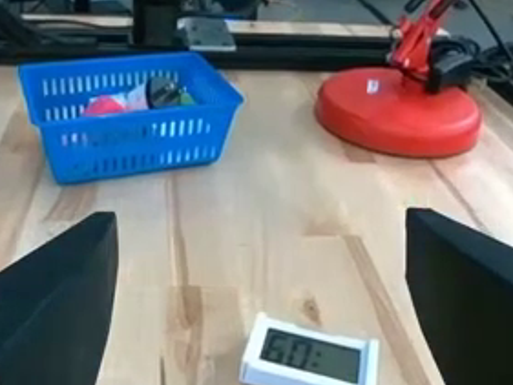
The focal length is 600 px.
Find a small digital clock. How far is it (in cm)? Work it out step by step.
Location: (313, 365)
Endpoints: (246, 350), (376, 379)
Span in pixels = sqrt((376 - 246)^2 + (379 - 350)^2) = 133 px
Real span: about 6.1 cm
Depth = focal length * real span / span in pixels = 600 * 6.1 / 133 = 27.5 cm
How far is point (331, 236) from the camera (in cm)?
39.4
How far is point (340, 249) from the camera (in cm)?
38.1
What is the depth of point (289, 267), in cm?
36.3
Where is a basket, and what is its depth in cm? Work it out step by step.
Location: (137, 143)
Endpoints: (35, 125), (238, 106)
Span in pixels = sqrt((238 - 35)^2 + (125 - 106)^2) = 204 px
Real span: about 14.3 cm
Depth = focal length * real span / span in pixels = 600 * 14.3 / 204 = 42.1 cm
